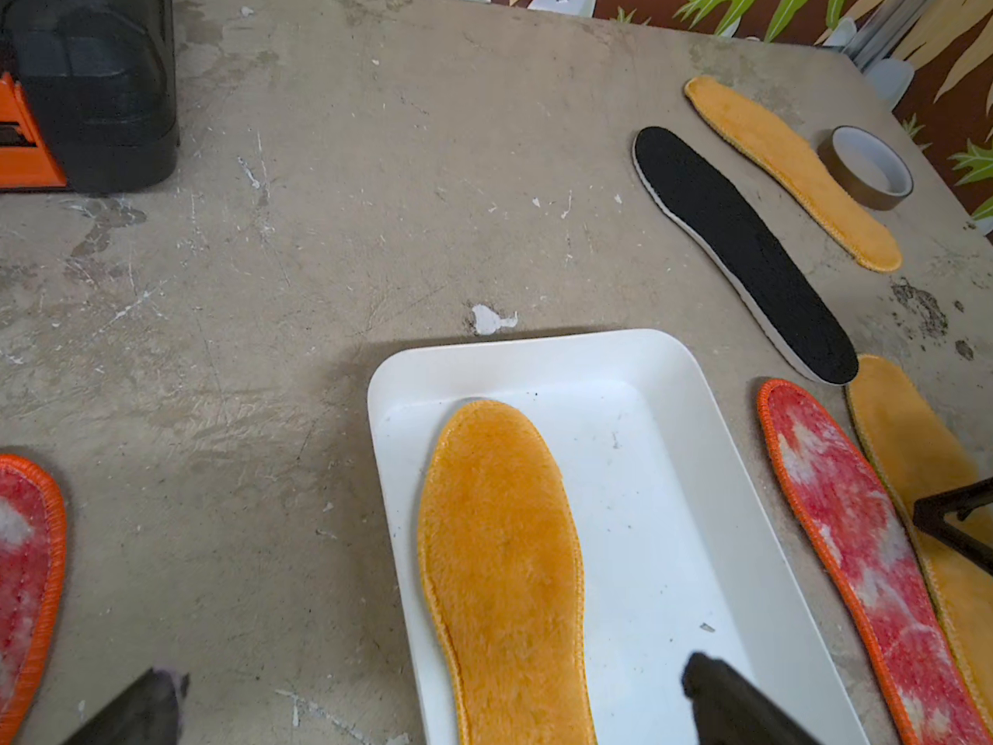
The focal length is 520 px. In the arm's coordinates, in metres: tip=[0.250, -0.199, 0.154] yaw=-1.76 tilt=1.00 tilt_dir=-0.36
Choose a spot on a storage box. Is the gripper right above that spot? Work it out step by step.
Storage box: at (656, 508)
Spot straight below the gripper: (362, 704)
Error right in the picture ≈ 0.156 m
Error up in the picture ≈ 0.088 m
Picture right, in the arm's axes = (cos(yaw), sin(yaw)) = (cos(-1.76), sin(-1.76)) = (-0.188, -0.982)
Picture up, in the arm's axes = (-sin(yaw), cos(yaw)) = (0.982, -0.188)
Move = error right × picture right + error up × picture up = 0.156 × (-0.188, -0.982) + 0.088 × (0.982, -0.188) = (0.057, -0.170) m
New position = tip + move = (0.250, -0.199) + (0.057, -0.170) = (0.307, -0.369) m
Length of the move = √(0.057² + (-0.170)²) = 0.179 m
Lined up (within 0.02 m)? 0.179 ≥ 0.02, so no
